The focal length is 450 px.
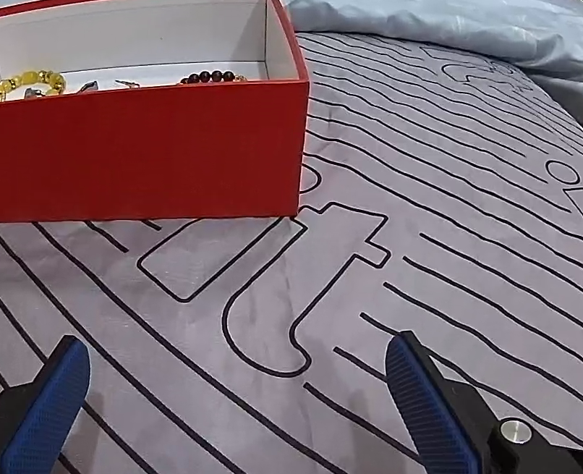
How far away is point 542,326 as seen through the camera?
16.9cm

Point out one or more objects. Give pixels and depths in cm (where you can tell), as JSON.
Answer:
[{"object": "red box", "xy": [90, 166], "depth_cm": 17.0}, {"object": "dark bead bracelet", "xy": [213, 77]}]

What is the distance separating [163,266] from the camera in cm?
17.8

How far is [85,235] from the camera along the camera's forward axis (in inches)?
7.29

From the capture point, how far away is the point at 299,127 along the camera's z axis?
0.171 metres

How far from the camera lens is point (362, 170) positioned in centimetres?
23.3

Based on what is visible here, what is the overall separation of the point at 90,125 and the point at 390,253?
0.135m

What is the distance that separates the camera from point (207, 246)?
0.188 metres

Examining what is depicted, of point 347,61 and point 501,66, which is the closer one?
point 347,61

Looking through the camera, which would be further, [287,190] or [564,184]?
[564,184]

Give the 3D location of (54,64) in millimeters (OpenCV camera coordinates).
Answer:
(-184, -138, 300)

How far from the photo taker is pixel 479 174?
240 mm

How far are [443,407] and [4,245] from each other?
189 mm

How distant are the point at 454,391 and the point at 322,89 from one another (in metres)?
0.247

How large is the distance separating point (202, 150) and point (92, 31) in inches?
7.99

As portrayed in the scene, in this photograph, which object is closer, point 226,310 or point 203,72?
point 226,310

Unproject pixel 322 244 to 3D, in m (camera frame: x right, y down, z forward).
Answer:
(0.013, 0.003, 0.194)

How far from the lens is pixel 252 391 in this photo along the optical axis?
14.5 cm
